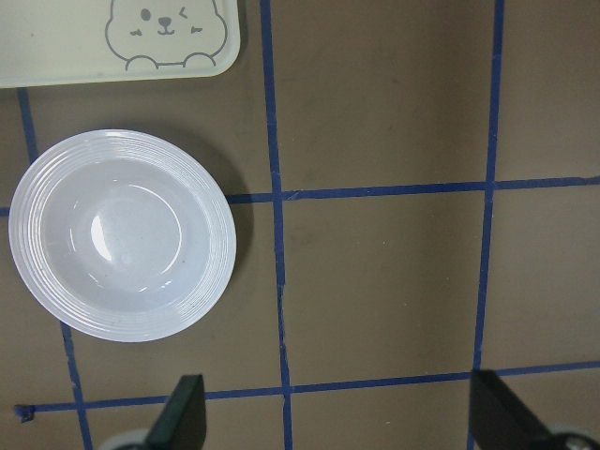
sensor-to-tray near (56, 56) distance = 41.8 centimeters.
fingertip line-up move for the tray near (56, 56) = Left: 24.9 centimeters / up: 19.0 centimeters.
side shift to align with the round plate near (38, 281) = Left: 28.2 centimeters.
